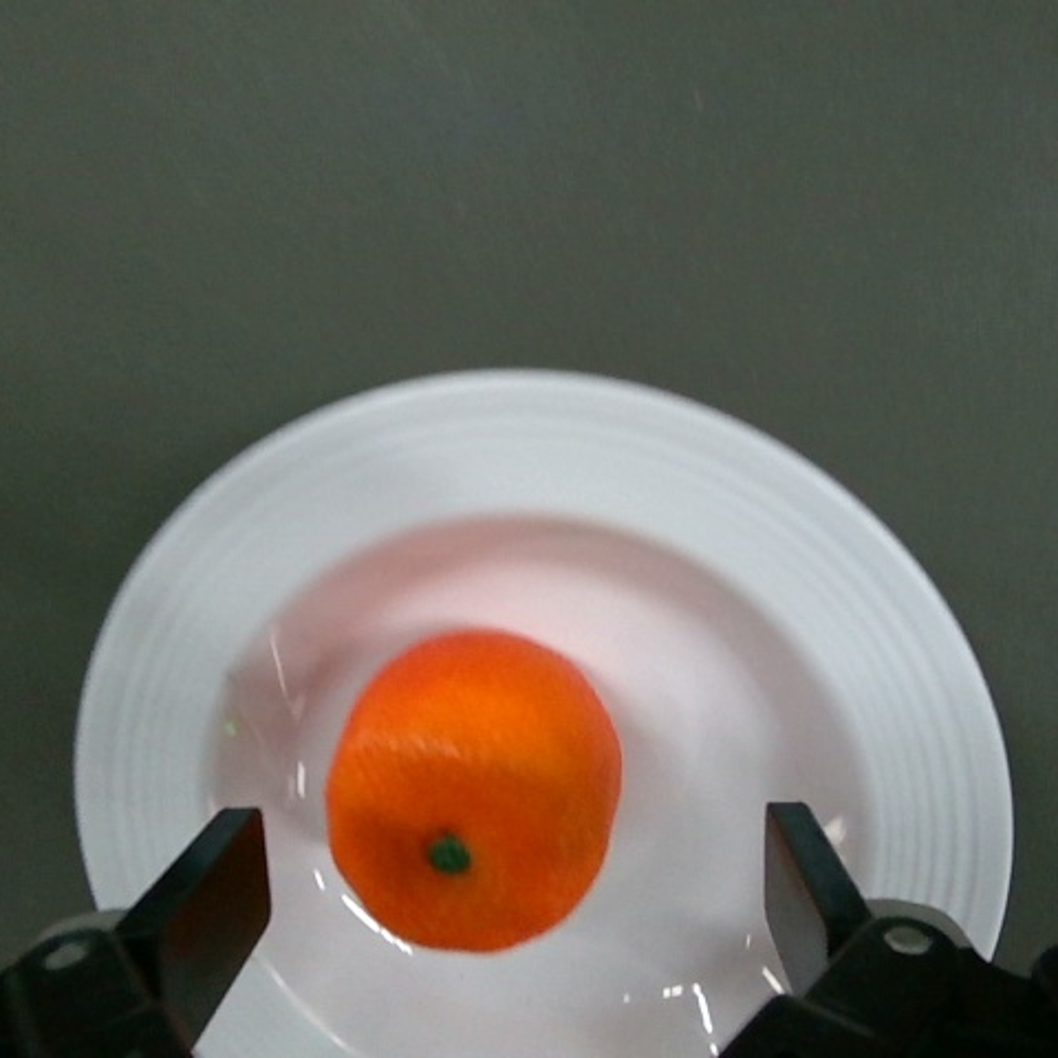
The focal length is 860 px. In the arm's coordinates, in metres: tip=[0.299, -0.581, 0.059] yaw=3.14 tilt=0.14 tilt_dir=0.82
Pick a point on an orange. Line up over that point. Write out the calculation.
Orange: at (474, 765)
Going straight down, the gripper lands at: (524, 844)
Offset right in the picture ≈ -0.010 m
Offset up in the picture ≈ 0.016 m
Picture right, in the arm's axes = (cos(yaw), sin(yaw)) = (cos(3.14), sin(3.14)) = (-1.000, 0.002)
Picture up, in the arm's axes = (-sin(yaw), cos(yaw)) = (-0.002, -1.000)
Move = offset right × picture right + offset up × picture up = -0.010 × (-1.000, 0.002) + 0.016 × (-0.002, -1.000) = (0.010, -0.016) m
Goal = tip + move = (0.299, -0.581) + (0.010, -0.016) = (0.309, -0.597) m
Distance to move = √(0.010² + (-0.016)²) = 0.019 m
Lined up before moving (within 0.02 m)? 0.019 < 0.02, so yes
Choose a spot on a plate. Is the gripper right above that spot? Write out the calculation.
Plate: at (770, 649)
Going straight down, the gripper lands at: (524, 844)
Offset right in the picture ≈ 0.052 m
Offset up in the picture ≈ 0.028 m
Picture right, in the arm's axes = (cos(yaw), sin(yaw)) = (cos(3.14), sin(3.14)) = (-1.000, 0.002)
Picture up, in the arm's axes = (-sin(yaw), cos(yaw)) = (-0.002, -1.000)
Move = offset right × picture right + offset up × picture up = 0.052 × (-1.000, 0.002) + 0.028 × (-0.002, -1.000) = (-0.052, -0.028) m
Goal = tip + move = (0.299, -0.581) + (-0.052, -0.028) = (0.247, -0.609) m
Distance to move = √((-0.052)² + (-0.028)²) = 0.059 m
Lined up (within 0.02 m)? 0.059 ≥ 0.02, so no
